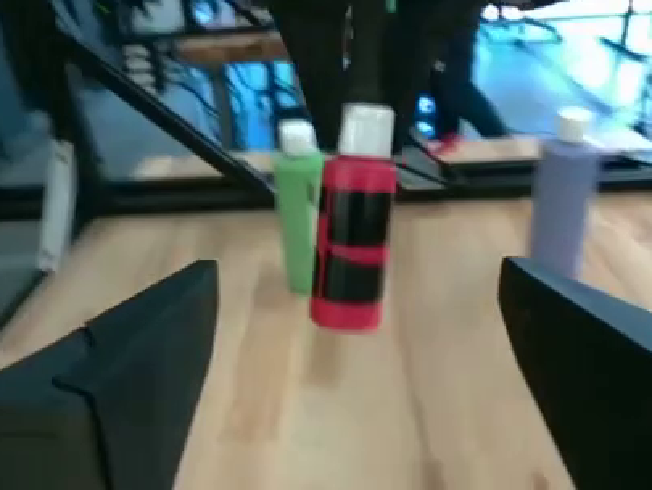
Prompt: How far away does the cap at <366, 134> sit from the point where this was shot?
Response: 223 millimeters

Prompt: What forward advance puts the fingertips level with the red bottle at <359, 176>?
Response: 114 millimeters

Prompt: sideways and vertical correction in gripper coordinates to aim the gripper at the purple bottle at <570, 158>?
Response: right 197 millimeters, down 70 millimeters

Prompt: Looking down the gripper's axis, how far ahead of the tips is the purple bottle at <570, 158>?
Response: 326 millimeters

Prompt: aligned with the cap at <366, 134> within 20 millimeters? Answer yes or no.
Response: yes

